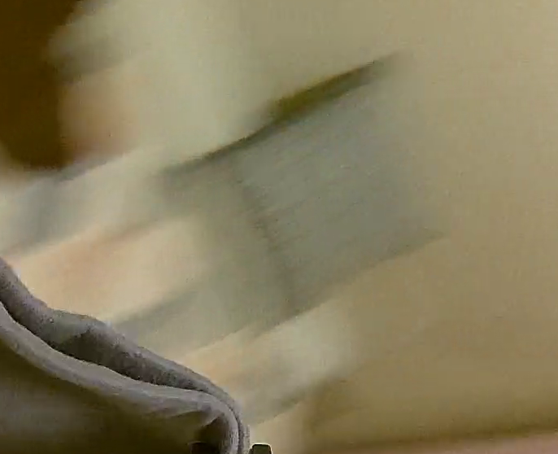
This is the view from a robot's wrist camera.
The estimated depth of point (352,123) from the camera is 1.10 m.
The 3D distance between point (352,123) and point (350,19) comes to 0.20 m.
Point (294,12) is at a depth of 1.08 m.
